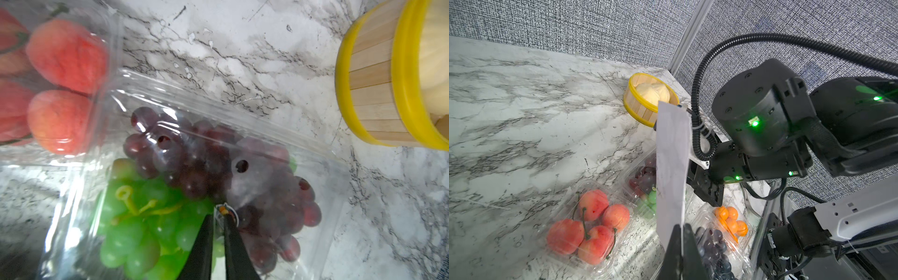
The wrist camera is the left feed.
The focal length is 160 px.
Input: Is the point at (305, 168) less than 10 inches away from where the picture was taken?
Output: Yes
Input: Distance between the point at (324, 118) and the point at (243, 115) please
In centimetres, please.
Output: They're about 10.7 centimetres apart.
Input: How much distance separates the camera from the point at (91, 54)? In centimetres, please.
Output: I'd say 10.1 centimetres.
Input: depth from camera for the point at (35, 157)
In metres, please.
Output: Estimated at 0.127 metres.
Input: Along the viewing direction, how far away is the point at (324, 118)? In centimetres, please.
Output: I'd estimate 19.4 centimetres.
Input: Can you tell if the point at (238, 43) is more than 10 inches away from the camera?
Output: No
